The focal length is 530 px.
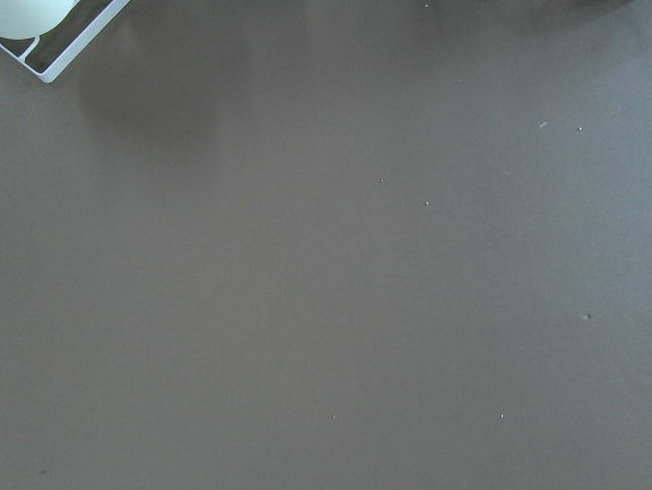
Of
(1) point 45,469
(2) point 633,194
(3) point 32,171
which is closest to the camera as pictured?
(1) point 45,469

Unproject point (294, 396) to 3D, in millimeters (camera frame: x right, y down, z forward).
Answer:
(-24, 117, 403)

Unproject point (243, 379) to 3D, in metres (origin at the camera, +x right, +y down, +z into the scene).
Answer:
(-0.064, 0.104, 0.403)

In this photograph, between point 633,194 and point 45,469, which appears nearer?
point 45,469

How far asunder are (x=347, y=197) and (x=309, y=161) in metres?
0.04

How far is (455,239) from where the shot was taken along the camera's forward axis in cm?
43.4

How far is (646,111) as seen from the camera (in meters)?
0.47

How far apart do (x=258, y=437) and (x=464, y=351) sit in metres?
0.17

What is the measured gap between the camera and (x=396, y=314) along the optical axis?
1.377ft

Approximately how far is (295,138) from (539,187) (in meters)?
0.21

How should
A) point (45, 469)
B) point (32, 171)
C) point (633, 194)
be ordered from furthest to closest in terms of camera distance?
1. point (633, 194)
2. point (32, 171)
3. point (45, 469)

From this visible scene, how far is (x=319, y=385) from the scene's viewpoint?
1.330ft

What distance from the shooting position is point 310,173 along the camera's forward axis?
43.7 centimetres

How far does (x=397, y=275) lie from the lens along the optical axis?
1.396 ft

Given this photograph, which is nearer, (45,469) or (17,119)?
(45,469)

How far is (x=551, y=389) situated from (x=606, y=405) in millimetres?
45

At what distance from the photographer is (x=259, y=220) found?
42.7cm

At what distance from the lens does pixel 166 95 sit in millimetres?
442

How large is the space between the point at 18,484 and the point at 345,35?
442 millimetres

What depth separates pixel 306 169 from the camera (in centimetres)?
43.8

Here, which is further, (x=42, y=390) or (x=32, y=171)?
(x=32, y=171)

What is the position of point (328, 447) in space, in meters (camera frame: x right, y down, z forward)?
(0.002, 0.154, 0.397)

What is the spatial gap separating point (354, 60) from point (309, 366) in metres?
0.26
